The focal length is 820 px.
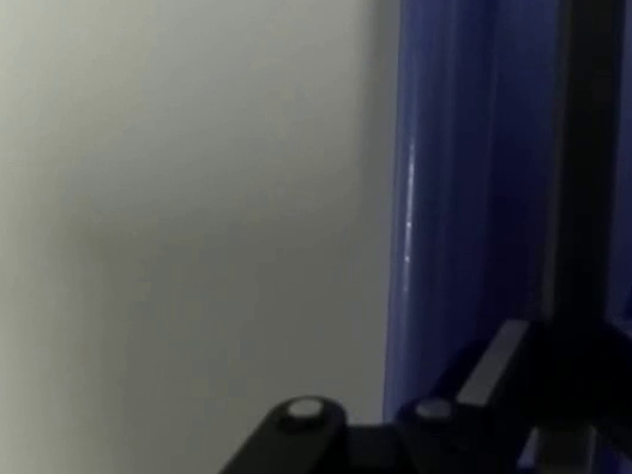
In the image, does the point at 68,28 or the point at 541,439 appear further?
the point at 68,28

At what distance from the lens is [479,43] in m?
0.194

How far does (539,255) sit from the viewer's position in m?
0.210

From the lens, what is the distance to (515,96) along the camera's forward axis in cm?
20.1

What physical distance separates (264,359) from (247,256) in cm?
3.2

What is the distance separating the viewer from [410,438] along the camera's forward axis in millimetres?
115

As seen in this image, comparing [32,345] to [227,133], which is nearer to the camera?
[227,133]

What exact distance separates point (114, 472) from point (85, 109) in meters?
0.114

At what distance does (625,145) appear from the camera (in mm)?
197

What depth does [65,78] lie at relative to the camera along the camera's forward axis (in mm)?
231

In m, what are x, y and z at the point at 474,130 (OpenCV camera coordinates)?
(0.039, -0.026, 0.201)

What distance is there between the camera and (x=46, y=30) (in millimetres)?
228

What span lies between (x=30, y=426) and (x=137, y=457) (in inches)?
1.38

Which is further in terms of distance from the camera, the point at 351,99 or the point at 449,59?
the point at 351,99

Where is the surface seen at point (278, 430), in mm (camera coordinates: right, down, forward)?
(-5, 29, 122)

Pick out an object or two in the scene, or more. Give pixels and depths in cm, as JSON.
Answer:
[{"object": "dark handle", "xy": [593, 81], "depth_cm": 14.4}]

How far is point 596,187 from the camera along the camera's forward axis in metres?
0.148

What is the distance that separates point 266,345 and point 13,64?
0.102m
